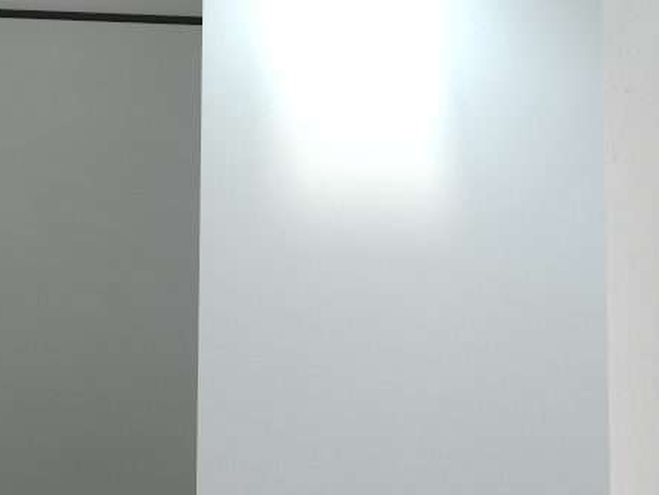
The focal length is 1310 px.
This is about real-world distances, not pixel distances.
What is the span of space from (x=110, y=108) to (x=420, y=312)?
2653mm

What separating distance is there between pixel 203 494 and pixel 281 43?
1697mm

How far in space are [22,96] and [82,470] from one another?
329cm

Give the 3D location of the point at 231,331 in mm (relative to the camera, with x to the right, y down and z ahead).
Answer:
(-358, 309, 4789)

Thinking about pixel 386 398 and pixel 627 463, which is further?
pixel 386 398

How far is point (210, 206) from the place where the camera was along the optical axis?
15.9ft

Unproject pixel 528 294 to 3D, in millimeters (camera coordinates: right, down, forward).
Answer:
(749, 179, 4913)

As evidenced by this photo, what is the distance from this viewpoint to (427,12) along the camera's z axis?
504 cm

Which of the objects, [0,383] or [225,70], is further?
[0,383]

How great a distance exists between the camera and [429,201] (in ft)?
16.2

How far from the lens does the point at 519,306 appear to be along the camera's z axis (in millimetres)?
4900

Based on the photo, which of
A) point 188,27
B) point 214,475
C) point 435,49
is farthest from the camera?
point 188,27

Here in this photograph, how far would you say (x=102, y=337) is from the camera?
26.7ft

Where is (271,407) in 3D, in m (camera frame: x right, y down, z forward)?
(-0.21, 0.58, 4.76)

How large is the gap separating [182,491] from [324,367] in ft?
15.9

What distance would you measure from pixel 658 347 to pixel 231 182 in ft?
10.5

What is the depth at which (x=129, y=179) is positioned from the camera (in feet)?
23.7

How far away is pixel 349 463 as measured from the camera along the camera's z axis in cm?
476

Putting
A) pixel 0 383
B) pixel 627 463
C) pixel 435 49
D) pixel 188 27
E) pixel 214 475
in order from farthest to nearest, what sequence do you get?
pixel 0 383 > pixel 188 27 > pixel 435 49 > pixel 214 475 > pixel 627 463

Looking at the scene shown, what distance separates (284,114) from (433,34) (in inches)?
25.7

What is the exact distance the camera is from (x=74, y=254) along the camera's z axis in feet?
24.9

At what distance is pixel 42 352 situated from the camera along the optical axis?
820 centimetres
